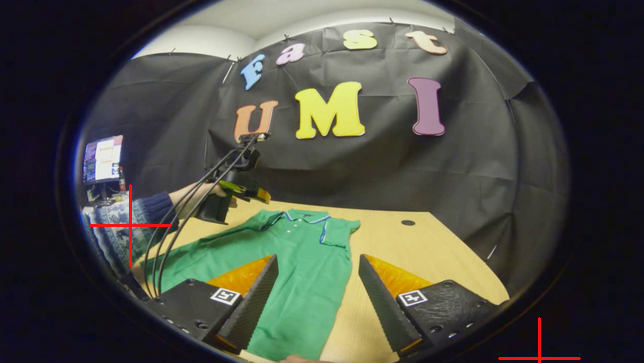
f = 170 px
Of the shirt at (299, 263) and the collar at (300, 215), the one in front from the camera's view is the shirt.
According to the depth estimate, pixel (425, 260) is 28.2 centimetres from the camera.
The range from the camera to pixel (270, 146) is 82.1 centimetres.
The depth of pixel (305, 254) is 34.9 centimetres.
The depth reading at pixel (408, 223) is 50.1 centimetres.
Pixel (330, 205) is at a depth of 77.6 centimetres.
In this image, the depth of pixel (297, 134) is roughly 77.6 centimetres.
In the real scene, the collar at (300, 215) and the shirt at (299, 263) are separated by 28.6 centimetres, point to point.
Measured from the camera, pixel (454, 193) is 52.2 centimetres away.
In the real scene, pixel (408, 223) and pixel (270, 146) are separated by 75.7 centimetres, point to point.
